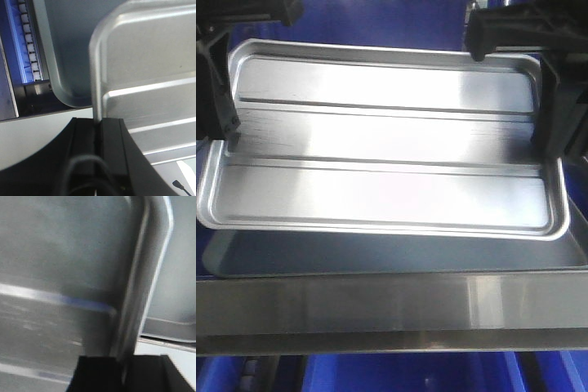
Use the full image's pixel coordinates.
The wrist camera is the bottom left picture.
In this image, the depth of pixel (45, 372) is roughly 0.149 m.
In this image, the depth of the silver tray at (13, 233) is roughly 0.129 m.
In this image, the depth of pixel (164, 348) is roughly 0.247 m.
In this image, the depth of pixel (125, 335) is roughly 0.118 m.
